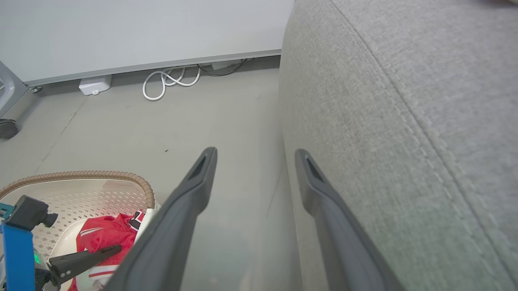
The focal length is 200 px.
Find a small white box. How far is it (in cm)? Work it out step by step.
Location: (94, 85)
Edge pixels: (79, 88), (110, 83)
Size in pixels = sqrt((110 - 79)^2 + (88 - 83)^2) = 31 px
Real size: about 10.1 cm
Depth = focal length * real size / size in pixels = 200 * 10.1 / 31 = 65.2 cm
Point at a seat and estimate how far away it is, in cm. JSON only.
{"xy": [404, 100], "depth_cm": 10.4}
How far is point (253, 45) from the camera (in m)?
0.612
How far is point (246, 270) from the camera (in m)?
0.348
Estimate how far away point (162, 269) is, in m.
0.054
